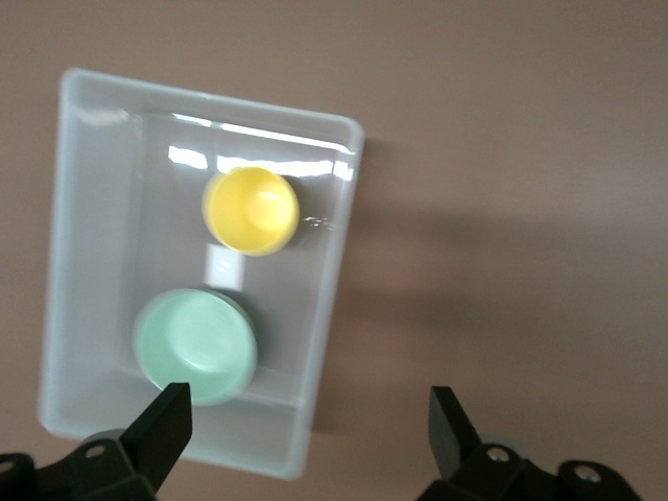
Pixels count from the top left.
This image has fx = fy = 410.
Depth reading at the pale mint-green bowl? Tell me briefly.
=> About 452mm from the camera.
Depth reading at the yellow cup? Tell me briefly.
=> About 416mm from the camera.
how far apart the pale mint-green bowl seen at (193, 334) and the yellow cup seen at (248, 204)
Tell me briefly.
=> Close to 162mm.
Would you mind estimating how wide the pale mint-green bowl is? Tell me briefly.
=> Around 130mm, I'd say.
